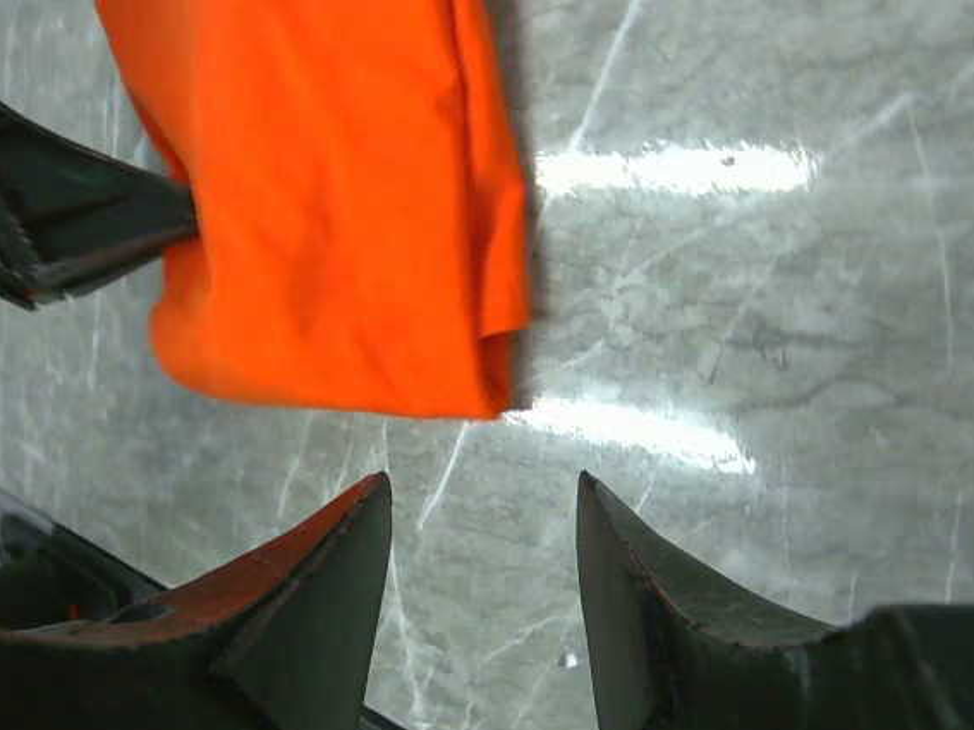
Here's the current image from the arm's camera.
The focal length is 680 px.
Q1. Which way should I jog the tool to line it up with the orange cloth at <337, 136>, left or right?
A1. left

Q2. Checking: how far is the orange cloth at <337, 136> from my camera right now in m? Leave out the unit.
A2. 0.248

